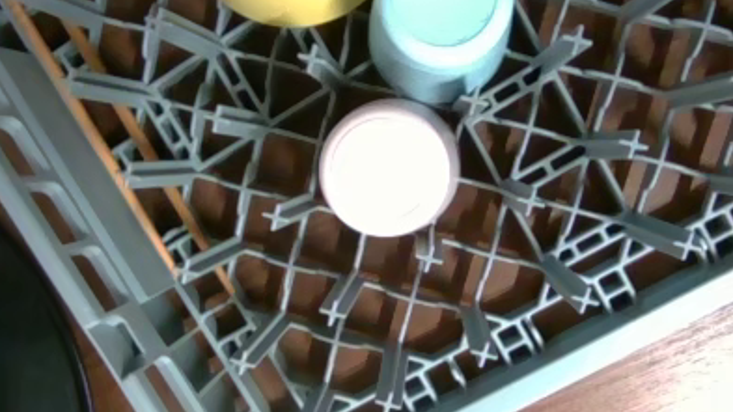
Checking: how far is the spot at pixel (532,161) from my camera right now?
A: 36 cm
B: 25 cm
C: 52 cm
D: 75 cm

A: 36 cm

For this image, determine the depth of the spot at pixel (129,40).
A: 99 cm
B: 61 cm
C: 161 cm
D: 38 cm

D: 38 cm

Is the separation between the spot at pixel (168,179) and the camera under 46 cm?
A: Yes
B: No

A: Yes

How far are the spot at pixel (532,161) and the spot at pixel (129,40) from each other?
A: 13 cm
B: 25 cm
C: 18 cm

B: 25 cm

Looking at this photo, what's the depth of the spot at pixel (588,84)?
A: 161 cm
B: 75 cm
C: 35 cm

C: 35 cm

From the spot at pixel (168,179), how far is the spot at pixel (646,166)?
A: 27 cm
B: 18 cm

A: 27 cm

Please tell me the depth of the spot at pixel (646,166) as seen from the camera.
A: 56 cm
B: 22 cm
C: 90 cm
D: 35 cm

D: 35 cm

